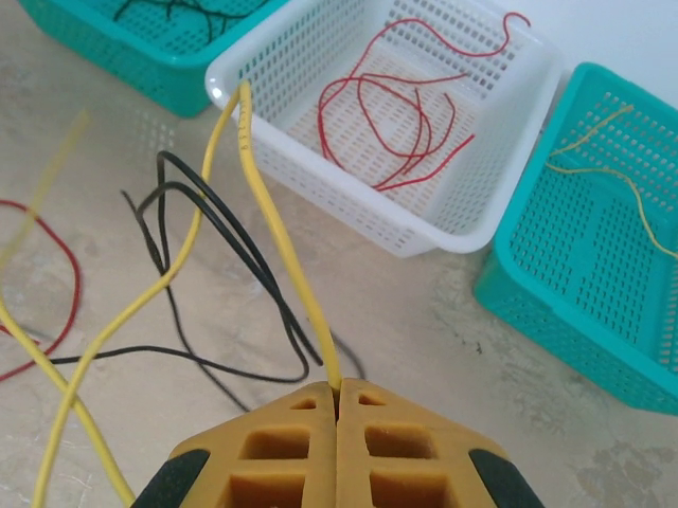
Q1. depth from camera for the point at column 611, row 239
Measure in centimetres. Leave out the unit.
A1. 50.4

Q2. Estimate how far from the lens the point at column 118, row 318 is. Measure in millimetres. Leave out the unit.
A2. 321

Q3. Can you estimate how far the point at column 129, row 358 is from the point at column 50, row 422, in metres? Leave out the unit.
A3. 0.063

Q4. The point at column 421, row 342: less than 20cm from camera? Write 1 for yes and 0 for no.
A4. 0

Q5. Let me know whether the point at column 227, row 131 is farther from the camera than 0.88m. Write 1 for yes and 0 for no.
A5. 0

